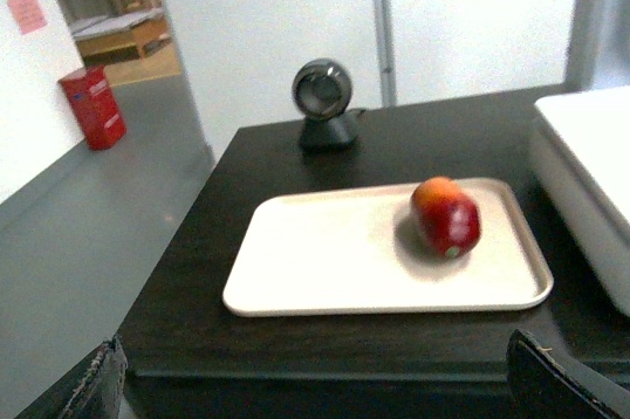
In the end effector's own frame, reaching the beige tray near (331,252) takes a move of 6.1 centimeters right, 20.5 centimeters down and 37.3 centimeters forward.
